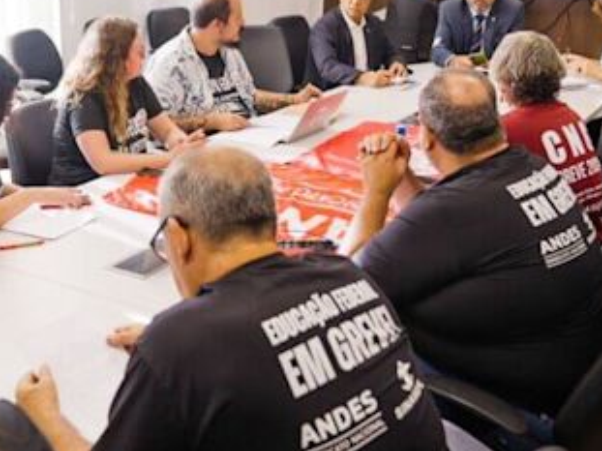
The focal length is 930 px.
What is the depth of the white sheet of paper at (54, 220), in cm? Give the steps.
Opposite edges: (8, 222), (89, 223)
Real span ≈ 22.5 cm
Span in the image = √((89 − 8)² + (223 − 222)²) = 81 px
Depth = focal length × real span ÷ span in the image = 930 × 22.5 ÷ 81 = 258.3 cm
